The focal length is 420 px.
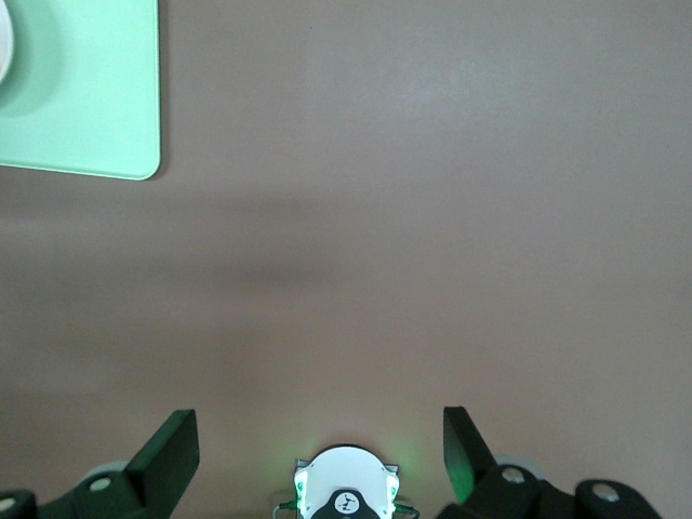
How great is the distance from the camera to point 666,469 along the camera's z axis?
0.737 meters

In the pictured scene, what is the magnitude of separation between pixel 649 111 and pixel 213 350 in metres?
0.733

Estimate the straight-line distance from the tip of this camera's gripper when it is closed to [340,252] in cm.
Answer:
47.6

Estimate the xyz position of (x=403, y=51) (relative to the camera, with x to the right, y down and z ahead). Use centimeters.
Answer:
(7.3, -27.7, 54.9)

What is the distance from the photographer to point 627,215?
0.607 m

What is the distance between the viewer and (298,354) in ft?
2.251

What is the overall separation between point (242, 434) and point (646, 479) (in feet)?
2.383

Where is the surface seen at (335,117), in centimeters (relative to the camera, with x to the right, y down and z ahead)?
(-1.8, -19.8, 57.6)

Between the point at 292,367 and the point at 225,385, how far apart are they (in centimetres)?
12.2

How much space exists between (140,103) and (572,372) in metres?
0.778

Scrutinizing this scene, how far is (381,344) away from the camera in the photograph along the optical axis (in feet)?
2.225

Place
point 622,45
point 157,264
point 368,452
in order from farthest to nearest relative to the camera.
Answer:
point 368,452
point 157,264
point 622,45

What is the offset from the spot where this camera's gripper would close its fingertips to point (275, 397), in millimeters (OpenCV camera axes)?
(-115, 172, 548)

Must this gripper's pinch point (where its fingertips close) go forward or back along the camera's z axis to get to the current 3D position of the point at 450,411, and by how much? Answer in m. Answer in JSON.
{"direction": "back", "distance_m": 0.019}

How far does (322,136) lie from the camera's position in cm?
58.4

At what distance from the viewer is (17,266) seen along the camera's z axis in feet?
2.139

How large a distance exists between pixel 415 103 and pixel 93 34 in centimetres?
43.8

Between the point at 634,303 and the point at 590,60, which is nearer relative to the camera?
the point at 590,60

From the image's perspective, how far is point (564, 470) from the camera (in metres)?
0.743

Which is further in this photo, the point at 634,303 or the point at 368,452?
the point at 368,452

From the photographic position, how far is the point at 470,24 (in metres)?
0.537

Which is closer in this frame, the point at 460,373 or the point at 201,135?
the point at 201,135

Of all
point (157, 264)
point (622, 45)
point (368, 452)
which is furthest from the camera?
point (368, 452)

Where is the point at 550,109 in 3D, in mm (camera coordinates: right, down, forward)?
(276, -207, 566)

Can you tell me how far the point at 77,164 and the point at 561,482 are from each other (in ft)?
3.155

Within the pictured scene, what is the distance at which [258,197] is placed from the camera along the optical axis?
61.1cm

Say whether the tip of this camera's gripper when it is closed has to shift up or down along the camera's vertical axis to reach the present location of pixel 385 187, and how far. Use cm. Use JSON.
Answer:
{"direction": "up", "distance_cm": 16.6}
